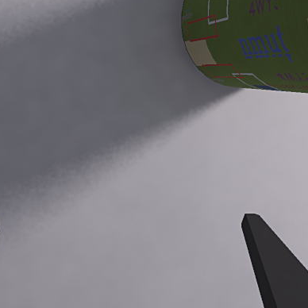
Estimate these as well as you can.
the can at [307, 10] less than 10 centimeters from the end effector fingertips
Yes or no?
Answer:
Yes
